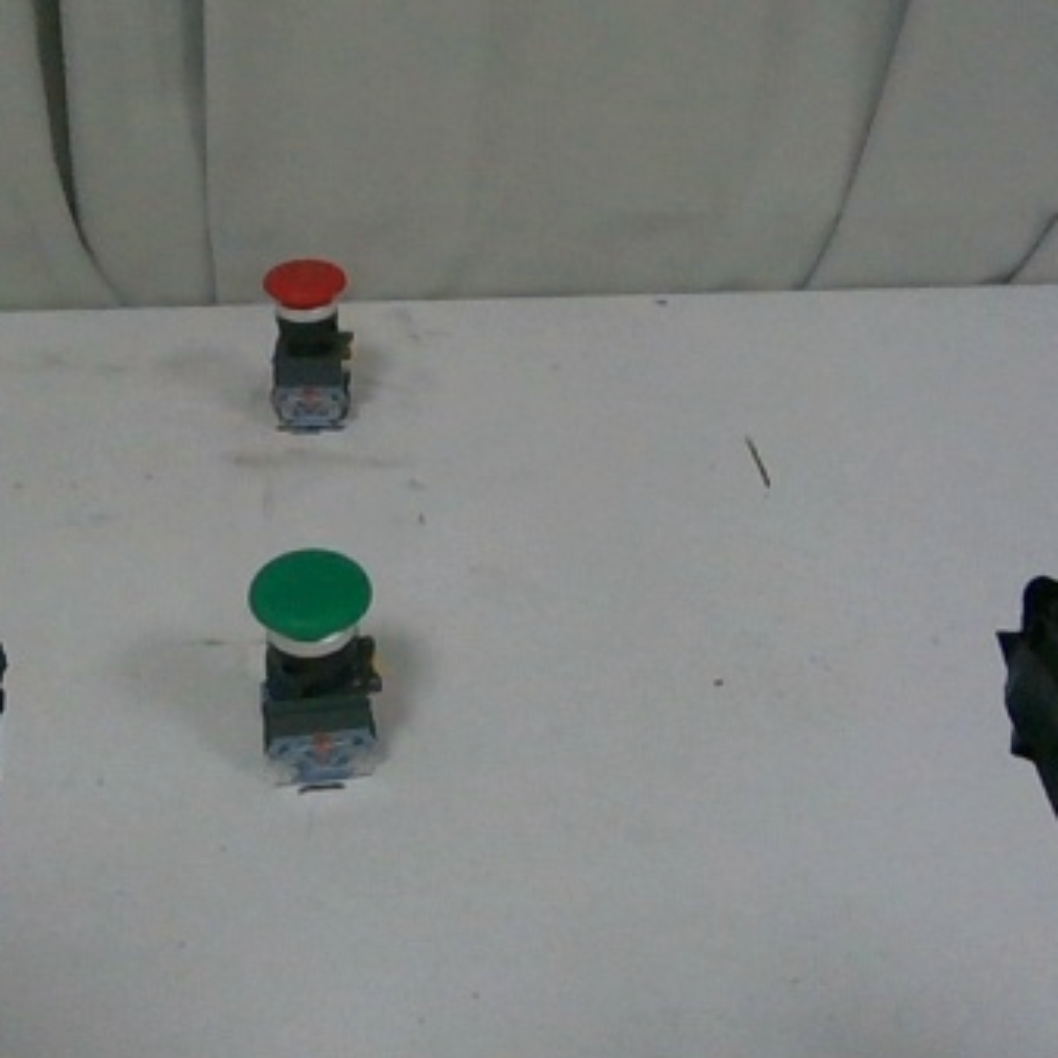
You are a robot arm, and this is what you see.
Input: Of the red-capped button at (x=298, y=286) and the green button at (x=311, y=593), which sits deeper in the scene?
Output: red-capped button
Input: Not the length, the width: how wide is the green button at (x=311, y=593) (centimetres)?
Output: 3.6
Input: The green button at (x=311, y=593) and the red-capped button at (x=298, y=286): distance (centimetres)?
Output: 21.6
